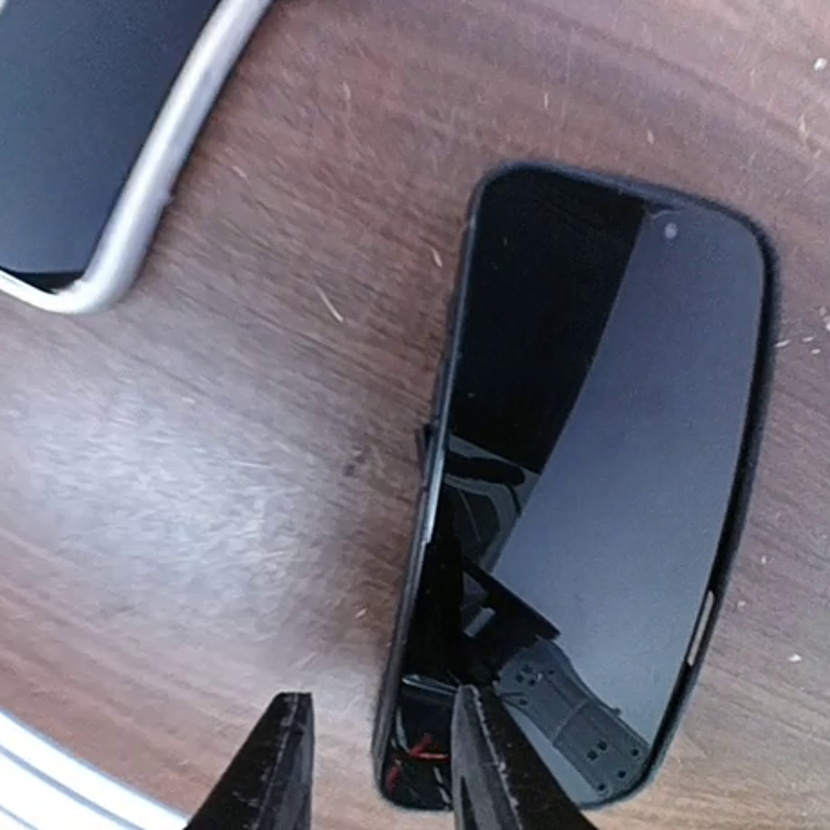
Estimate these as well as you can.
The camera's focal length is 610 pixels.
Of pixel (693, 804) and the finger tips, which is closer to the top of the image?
the finger tips
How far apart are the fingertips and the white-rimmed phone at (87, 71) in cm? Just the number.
15.0
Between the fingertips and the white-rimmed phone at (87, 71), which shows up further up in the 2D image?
the white-rimmed phone at (87, 71)
